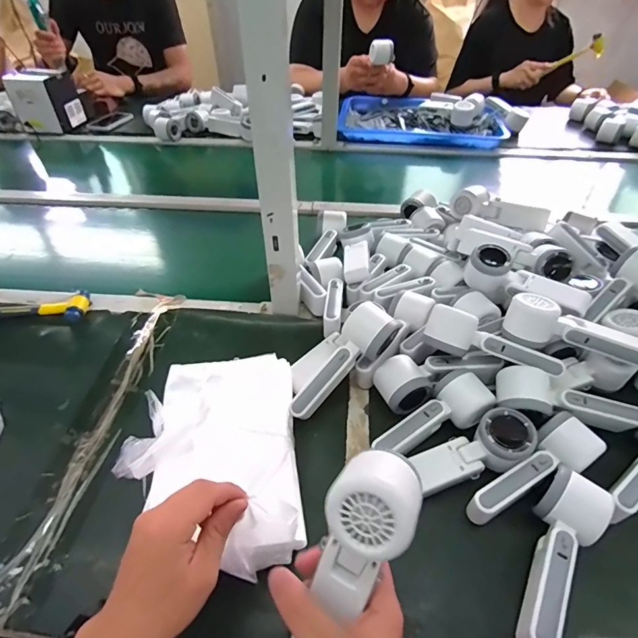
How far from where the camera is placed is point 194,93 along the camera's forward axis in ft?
4.23

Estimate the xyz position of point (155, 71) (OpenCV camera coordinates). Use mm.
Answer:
(-599, -905, 1486)

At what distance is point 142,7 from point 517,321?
1641 mm

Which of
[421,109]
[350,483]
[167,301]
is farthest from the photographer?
[421,109]

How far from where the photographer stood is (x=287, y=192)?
0.50 meters

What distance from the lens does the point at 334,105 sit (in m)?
1.07

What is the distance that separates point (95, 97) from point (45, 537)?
4.482 ft

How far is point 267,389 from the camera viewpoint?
48.6 cm

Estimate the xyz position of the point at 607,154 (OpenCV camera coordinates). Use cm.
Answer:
(79.0, -45.0, 111.3)

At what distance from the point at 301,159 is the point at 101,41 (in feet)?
3.11

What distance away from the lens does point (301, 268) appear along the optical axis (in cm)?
63.9

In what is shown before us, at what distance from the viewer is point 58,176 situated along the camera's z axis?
1.33 meters

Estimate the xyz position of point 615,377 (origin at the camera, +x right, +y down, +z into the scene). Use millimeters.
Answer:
(376, 75, 515)

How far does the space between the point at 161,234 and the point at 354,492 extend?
184.3cm

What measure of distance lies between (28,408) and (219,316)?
0.27 meters

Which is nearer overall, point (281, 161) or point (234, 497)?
point (234, 497)

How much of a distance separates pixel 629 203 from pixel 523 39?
3.405ft

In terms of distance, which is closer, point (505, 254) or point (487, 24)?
point (505, 254)

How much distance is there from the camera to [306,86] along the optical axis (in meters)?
1.40

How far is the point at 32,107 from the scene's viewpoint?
45.40 inches

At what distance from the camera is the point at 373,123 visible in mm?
1193

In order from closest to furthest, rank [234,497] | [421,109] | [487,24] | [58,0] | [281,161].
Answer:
[234,497], [281,161], [421,109], [58,0], [487,24]

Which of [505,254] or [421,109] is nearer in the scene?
[505,254]
